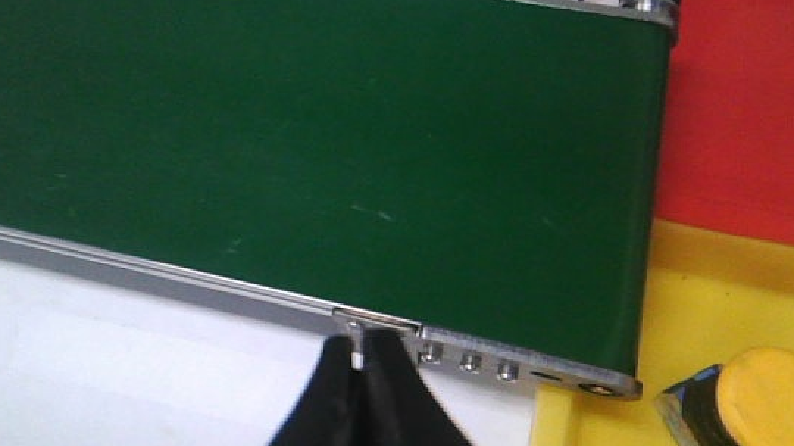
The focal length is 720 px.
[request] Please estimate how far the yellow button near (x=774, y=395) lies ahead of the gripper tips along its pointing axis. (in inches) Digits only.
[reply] 4.2
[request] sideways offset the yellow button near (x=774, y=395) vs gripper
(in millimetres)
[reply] right by 136
